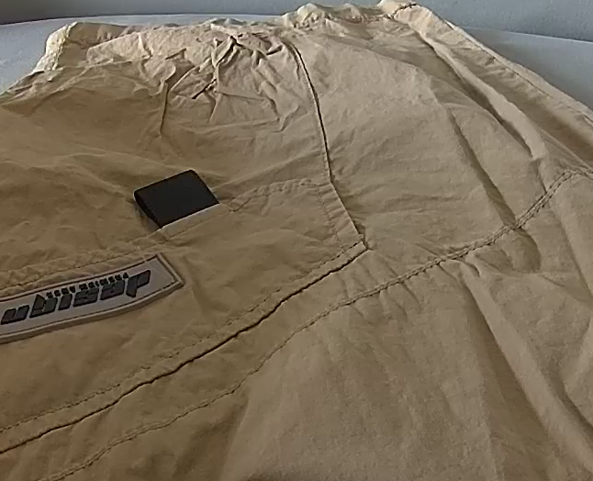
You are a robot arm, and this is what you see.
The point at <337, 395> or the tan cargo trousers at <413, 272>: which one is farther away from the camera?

The tan cargo trousers at <413, 272> sits farther back.

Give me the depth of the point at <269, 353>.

Estimated at 18.3 cm.

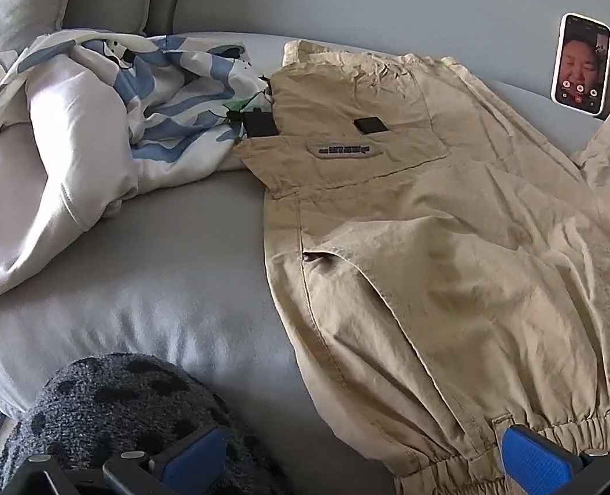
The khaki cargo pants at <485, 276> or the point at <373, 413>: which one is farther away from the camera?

The khaki cargo pants at <485, 276> sits farther back.

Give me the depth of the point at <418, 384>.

Estimated at 18.2 cm.

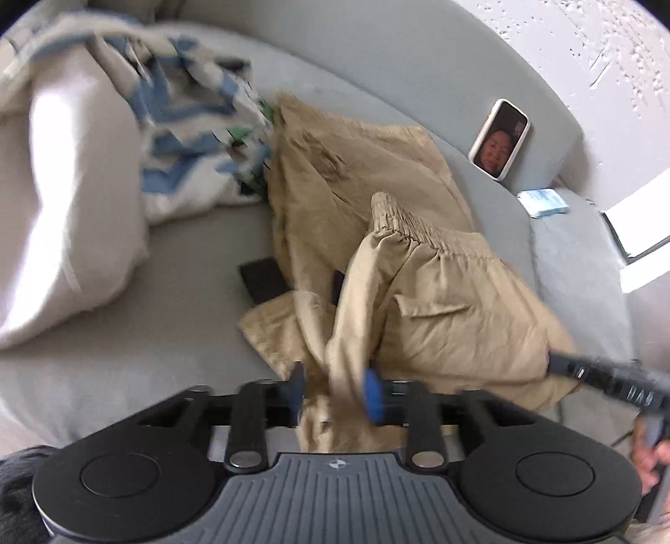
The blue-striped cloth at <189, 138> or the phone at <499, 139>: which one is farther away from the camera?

The phone sits farther back.

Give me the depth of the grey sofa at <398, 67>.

Estimated at 44.4 cm.

